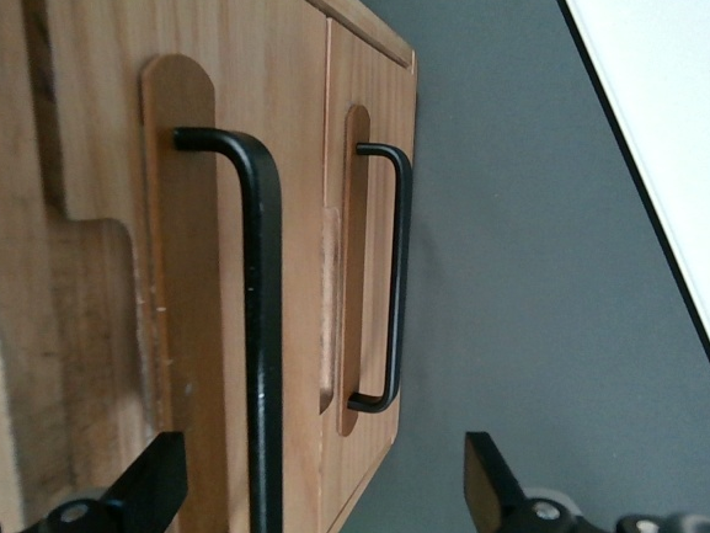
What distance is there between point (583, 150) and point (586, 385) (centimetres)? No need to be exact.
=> ~19 cm
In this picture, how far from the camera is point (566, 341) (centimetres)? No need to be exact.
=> ~38 cm
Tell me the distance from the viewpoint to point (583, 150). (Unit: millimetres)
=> ~356 mm
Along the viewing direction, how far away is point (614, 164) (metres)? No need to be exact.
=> ~0.35 m
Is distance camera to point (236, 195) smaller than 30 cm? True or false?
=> True
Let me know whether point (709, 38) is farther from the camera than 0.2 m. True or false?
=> True
